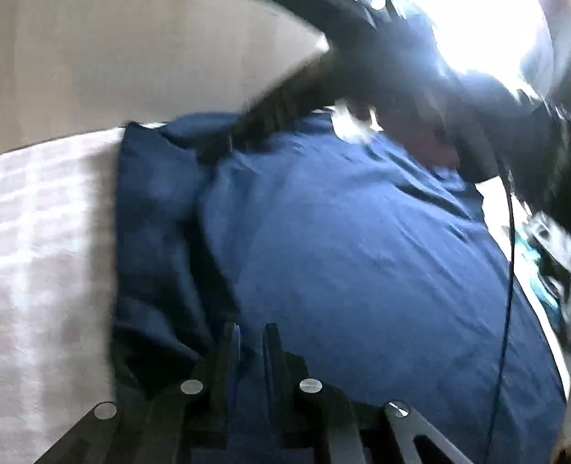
| the spot at 235,265 z distance from camera | 0.18 metres |
| farther from viewpoint the spot at 381,339 vs the spot at 295,244 | The spot at 295,244 |
| the spot at 46,350 distance from lens | 0.10 metres |
| the spot at 178,146 vs the spot at 240,284 nearer camera | The spot at 240,284 |
